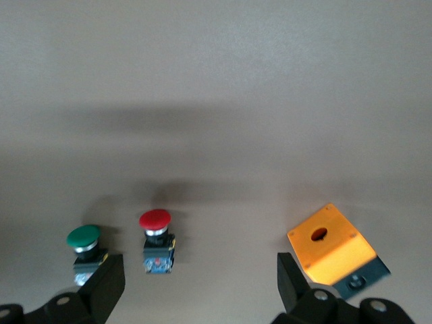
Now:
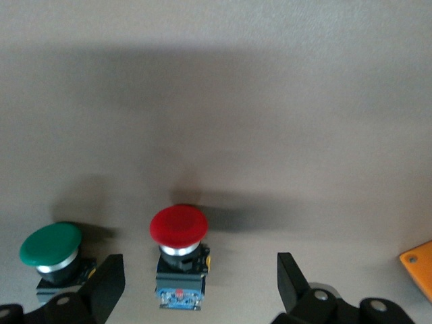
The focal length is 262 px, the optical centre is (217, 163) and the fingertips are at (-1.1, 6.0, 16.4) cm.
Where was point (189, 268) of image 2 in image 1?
[161, 243]
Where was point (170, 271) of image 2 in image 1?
[151, 246]
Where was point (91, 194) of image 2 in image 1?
[105, 206]
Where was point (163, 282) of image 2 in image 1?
[147, 254]
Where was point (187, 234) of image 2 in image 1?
[160, 222]
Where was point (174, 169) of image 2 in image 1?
[152, 189]
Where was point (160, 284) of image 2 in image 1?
[146, 256]
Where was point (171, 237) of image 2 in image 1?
[151, 224]
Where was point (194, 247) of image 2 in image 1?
[164, 229]
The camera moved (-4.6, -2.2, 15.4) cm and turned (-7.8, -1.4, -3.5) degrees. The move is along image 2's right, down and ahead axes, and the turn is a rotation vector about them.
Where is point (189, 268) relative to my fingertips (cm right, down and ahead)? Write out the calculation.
Same point in image 1: (161, 243)
Lens distortion: small
Without the rotation = (161, 243) rotated by (7.8, 1.4, 3.5) degrees = (166, 202)
Parallax in y = 202 − 268 = -66 px
Pixels from centre = 202 − 163 = 39 px
Depth = (focal length × move down − pixels from centre × move ahead) ÷ parallax = (262 × (-2.2) − 39 × 15.4) ÷ (-66) = (-576.4 − 600.6) ÷ (-66) = -1177 ÷ (-66) = 17.8 cm
Right of the camera = (x − centre x) × depth ÷ focal length = (189 − 217) × 17.8 ÷ 262 = -1.9 cm
Down from the camera = (y − centre y) × depth ÷ focal length = (268 − 163) × 17.8 ÷ 262 = 7.1 cm
From the fingertips = (right, down, depth) − fingertips = (-1.9, 7.1, 17.8) − (-1.1, 6.0, 16.4) = (-0.8, 1.1, 1.4) cm
Is that point where the fingertips would close? maybe
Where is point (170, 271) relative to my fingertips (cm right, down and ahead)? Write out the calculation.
Same point in image 1: (151, 246)
Lens distortion: small
Without the rotation = (151, 246) rotated by (7.8, 1.4, 3.5) degrees = (156, 204)
Parallax in y = 204 − 271 = -67 px
Pixels from centre = 204 − 163 = 41 px
Depth = (focal length × move down − pixels from centre × move ahead) ÷ parallax = (262 × (-2.2) − 41 × 15.4) ÷ (-67) = (-576.4 − 631.4) ÷ (-67) = -1207.8 ÷ (-67) = 18.0 cm
Right of the camera = (x − centre x) × depth ÷ focal length = (170 − 217) × 18.0 ÷ 262 = -3.2 cm
Down from the camera = (y − centre y) × depth ÷ focal length = (271 − 163) × 18.0 ÷ 262 = 7.4 cm
From the fingertips = (right, down, depth) − fingertips = (-3.2, 7.4, 18.0) − (-1.1, 6.0, 16.4) = (-2.1, 1.4, 1.6) cm
Is that point where the fingertips would close? no
